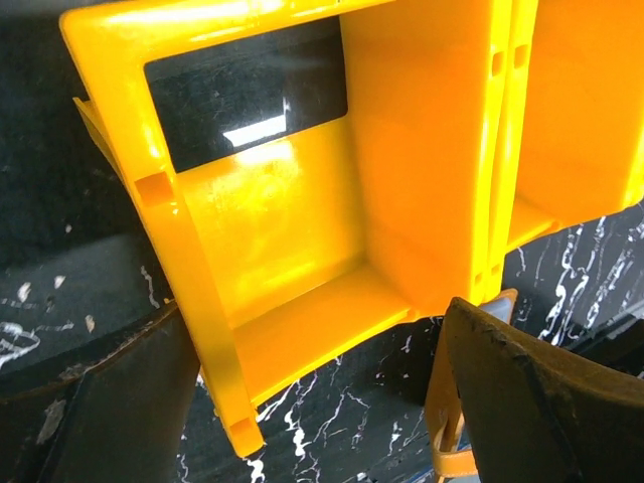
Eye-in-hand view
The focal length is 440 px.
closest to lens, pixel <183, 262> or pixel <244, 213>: pixel <183, 262>
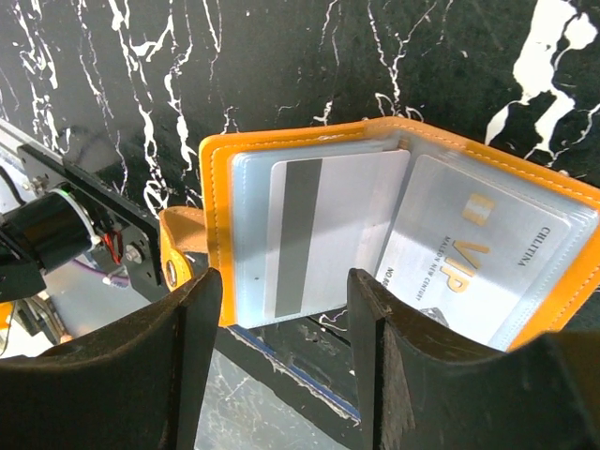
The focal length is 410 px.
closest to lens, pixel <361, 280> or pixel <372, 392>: pixel <372, 392>
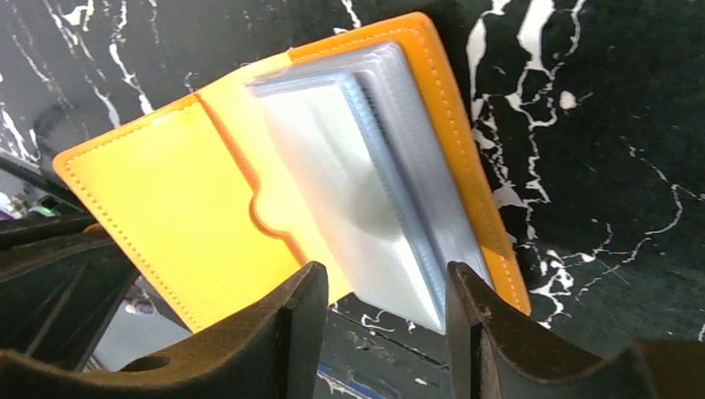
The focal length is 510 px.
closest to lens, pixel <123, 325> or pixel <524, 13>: pixel <524, 13>
